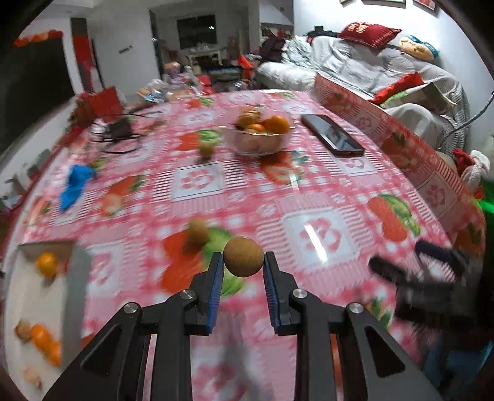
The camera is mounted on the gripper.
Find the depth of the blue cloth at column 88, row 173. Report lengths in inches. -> Somewhere near 11.3in.
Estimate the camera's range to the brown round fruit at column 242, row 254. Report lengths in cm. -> Its depth is about 10.8cm.
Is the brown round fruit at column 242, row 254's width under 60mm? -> Yes
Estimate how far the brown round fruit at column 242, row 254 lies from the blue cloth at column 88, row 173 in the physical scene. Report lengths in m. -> The distance is about 0.375m.
